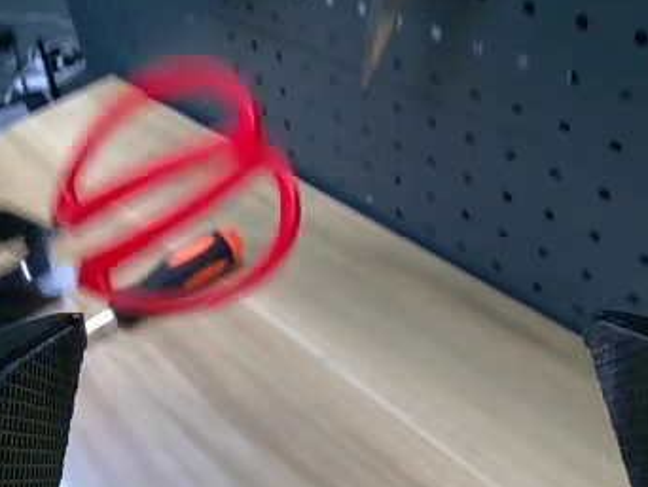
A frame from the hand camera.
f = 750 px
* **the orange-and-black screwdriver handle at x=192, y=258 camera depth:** 0.428 m
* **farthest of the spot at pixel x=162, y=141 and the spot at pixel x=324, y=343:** the spot at pixel x=162, y=141
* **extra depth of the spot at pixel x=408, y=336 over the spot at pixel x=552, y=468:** 0.066 m
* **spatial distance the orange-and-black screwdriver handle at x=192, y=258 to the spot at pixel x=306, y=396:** 0.111 m
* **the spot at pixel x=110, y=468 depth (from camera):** 0.346 m
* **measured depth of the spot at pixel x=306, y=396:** 0.371 m
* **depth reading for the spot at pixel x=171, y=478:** 0.340 m
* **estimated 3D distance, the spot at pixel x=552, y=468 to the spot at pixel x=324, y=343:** 0.127 m
